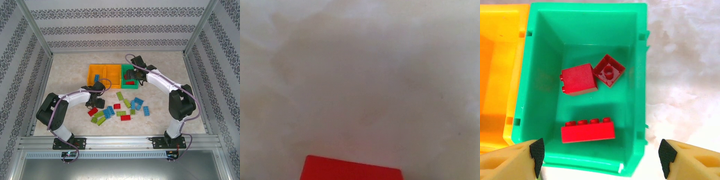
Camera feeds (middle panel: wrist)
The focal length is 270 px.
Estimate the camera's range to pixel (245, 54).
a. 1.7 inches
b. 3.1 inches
b.

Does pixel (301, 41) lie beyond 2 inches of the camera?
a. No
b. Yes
b.

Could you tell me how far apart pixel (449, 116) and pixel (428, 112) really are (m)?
0.006 metres

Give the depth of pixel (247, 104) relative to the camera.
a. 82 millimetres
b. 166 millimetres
a.

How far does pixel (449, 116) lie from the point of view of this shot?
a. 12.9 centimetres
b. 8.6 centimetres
b.

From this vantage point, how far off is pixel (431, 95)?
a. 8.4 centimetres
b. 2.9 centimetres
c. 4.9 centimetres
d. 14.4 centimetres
a.

